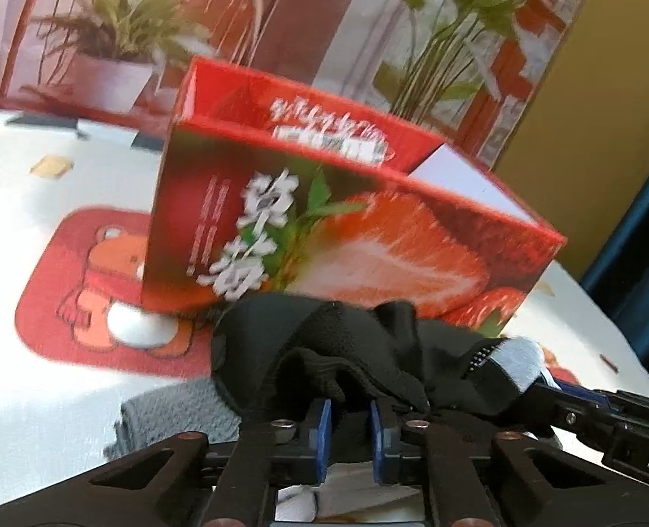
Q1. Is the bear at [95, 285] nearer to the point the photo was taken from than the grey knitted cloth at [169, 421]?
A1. no

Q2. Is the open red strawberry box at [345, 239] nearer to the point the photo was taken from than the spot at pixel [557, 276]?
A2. yes

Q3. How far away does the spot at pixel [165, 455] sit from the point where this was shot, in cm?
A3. 8.2

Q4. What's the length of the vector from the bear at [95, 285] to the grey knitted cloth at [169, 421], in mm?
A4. 144

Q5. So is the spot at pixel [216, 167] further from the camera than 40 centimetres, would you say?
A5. no

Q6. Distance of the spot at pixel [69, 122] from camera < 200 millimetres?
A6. no

